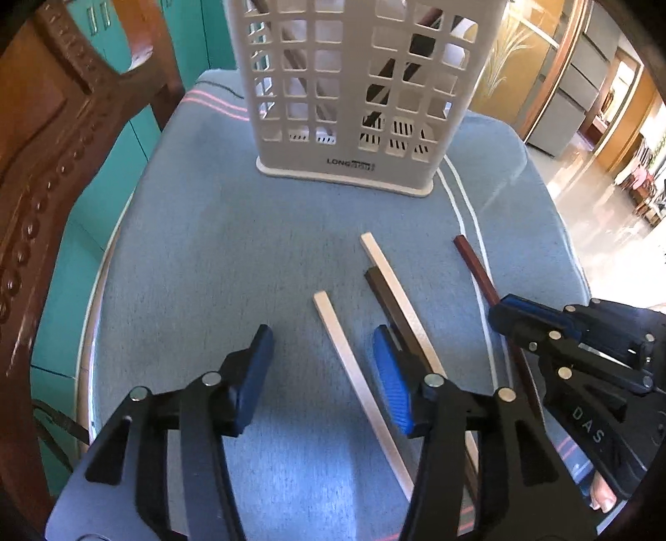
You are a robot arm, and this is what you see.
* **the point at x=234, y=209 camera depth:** 15.7cm
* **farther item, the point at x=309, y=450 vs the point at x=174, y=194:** The point at x=174, y=194
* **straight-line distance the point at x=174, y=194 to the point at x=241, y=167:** 5.4cm
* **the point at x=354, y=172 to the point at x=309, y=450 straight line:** 16.8cm
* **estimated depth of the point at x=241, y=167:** 17.6cm
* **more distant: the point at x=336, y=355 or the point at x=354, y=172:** The point at x=354, y=172
